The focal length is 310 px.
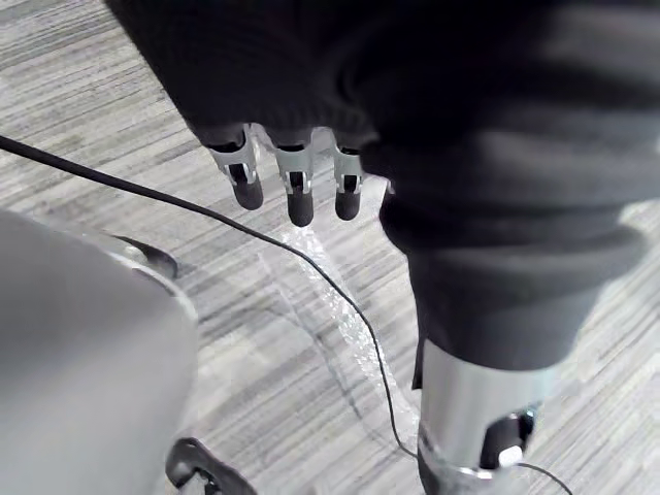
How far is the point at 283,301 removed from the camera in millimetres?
589

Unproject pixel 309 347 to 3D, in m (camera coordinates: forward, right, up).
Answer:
(0.597, -0.053, -0.169)

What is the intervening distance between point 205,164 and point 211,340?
1.036 ft

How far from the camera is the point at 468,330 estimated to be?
0.063 m

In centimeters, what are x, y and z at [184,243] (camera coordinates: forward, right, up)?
(55.4, -27.1, 2.5)

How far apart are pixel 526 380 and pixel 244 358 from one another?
0.566m

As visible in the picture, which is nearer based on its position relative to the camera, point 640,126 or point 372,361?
point 640,126

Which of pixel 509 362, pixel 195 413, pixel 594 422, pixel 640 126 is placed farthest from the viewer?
pixel 594 422

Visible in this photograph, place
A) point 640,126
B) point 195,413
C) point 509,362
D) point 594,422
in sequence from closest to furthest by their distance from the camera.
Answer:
1. point 640,126
2. point 509,362
3. point 195,413
4. point 594,422

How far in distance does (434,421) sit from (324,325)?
0.536 metres

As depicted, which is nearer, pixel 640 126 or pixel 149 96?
pixel 640 126

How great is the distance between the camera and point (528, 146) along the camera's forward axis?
1.74 inches

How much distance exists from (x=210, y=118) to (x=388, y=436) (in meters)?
0.682

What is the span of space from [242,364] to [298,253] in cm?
22.6

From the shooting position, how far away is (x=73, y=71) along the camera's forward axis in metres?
0.527

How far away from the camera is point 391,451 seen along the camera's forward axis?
624mm

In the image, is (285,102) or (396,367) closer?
(285,102)

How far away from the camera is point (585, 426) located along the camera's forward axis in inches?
29.00

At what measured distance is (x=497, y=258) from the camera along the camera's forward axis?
54mm

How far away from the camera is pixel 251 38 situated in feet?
0.176

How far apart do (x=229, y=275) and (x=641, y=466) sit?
3.607 ft

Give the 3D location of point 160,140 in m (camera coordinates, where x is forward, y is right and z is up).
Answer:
(0.552, -0.310, 0.206)

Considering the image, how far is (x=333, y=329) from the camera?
1.997 ft
